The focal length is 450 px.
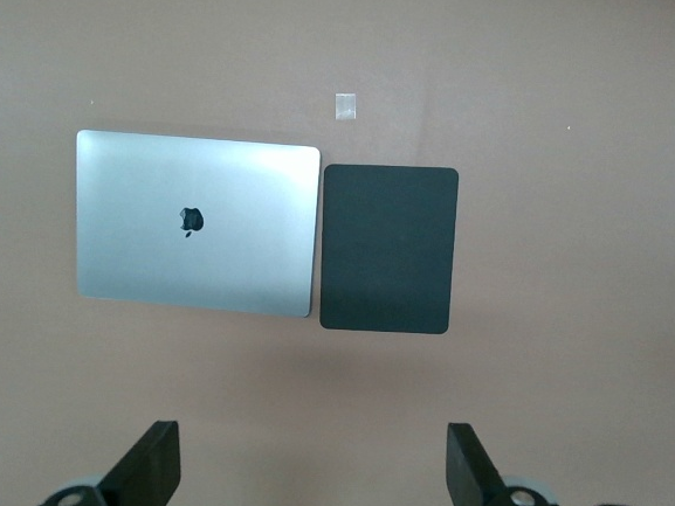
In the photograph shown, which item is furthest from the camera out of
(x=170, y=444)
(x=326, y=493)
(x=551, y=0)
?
(x=326, y=493)

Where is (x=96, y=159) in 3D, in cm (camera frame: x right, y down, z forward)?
(-29.9, -11.6, 56.5)

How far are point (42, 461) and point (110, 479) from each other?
0.671 m

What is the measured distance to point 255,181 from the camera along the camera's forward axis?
55.5 cm

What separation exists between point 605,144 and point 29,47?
0.709m

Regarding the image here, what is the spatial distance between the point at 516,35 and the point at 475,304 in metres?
0.322

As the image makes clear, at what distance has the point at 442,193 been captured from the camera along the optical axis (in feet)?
1.809

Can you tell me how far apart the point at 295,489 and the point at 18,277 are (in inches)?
18.46

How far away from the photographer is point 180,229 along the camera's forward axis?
56.7cm

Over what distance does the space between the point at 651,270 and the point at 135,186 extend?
0.645 m

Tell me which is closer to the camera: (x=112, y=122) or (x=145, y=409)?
(x=112, y=122)

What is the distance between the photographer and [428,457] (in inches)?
23.45

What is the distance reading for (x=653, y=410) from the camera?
0.568 metres

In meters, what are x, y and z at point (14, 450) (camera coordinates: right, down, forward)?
(-0.455, 0.279, 0.633)

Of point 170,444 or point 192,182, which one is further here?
point 192,182

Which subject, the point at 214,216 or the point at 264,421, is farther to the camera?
the point at 264,421

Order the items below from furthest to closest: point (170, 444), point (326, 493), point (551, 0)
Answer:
point (326, 493)
point (551, 0)
point (170, 444)

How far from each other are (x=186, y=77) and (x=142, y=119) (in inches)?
3.01

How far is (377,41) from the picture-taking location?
0.535 metres

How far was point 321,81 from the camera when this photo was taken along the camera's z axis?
0.545m

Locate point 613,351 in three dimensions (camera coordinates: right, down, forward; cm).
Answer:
(34.9, 12.4, 56.3)

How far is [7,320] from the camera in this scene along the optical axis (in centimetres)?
61.0

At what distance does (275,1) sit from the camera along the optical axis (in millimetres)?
537
